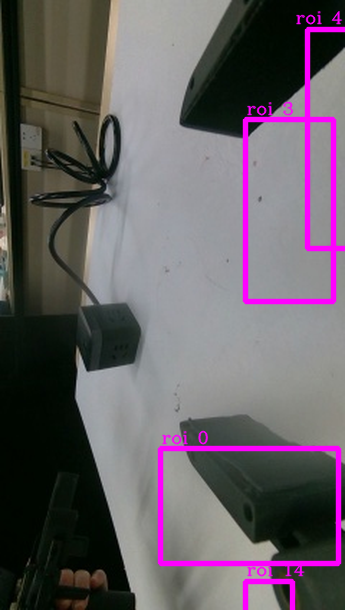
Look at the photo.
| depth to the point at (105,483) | 54 cm. |
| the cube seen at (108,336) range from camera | 34 cm. |
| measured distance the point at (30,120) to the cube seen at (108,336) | 131 cm. |
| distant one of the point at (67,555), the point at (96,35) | The point at (96,35). |
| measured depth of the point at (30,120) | 126 cm. |
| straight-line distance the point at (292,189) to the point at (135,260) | 21 cm. |
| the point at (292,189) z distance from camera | 17 cm. |
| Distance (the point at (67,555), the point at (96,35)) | 158 cm. |
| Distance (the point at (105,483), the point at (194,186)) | 51 cm. |
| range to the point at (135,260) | 35 cm. |
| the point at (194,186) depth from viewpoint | 24 cm. |
